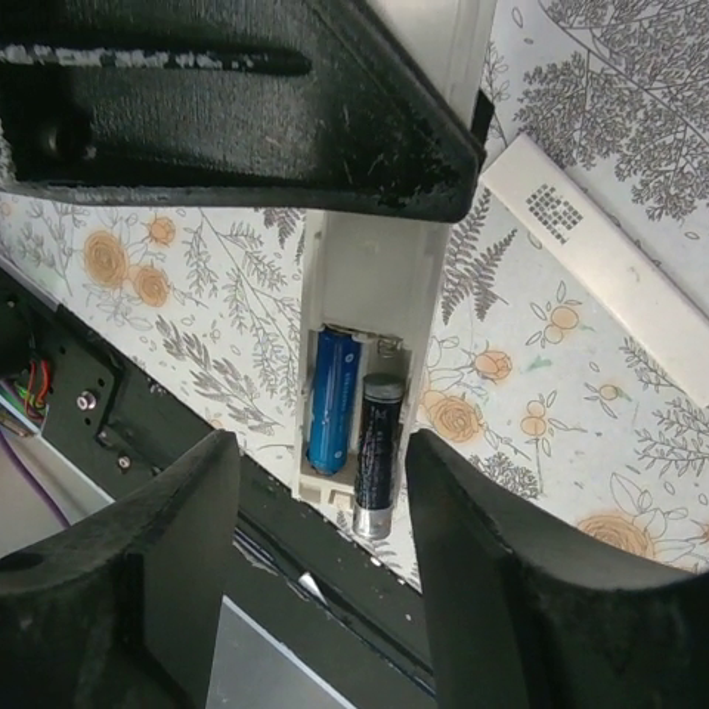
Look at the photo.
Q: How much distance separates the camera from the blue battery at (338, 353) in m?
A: 0.144
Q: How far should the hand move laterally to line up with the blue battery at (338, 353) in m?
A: right by 0.004
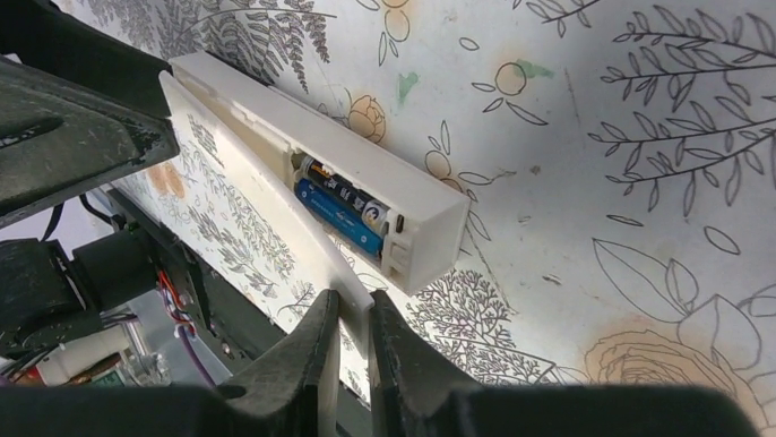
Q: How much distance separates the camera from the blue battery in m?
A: 0.156
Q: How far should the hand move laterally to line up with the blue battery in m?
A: left by 0.008
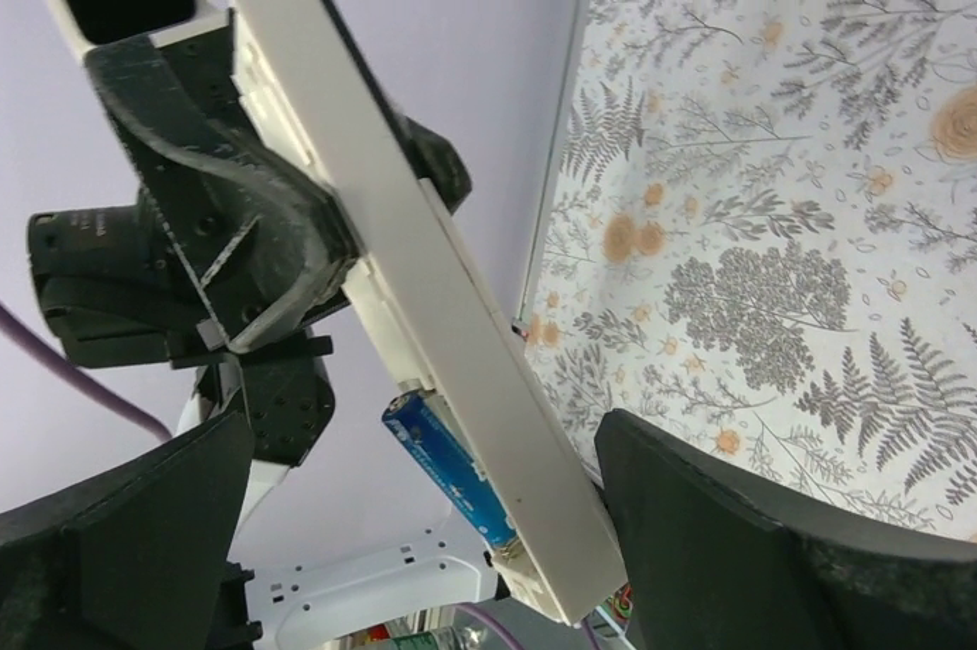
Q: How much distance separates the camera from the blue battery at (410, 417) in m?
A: 0.141
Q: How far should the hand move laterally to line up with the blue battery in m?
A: left by 0.003
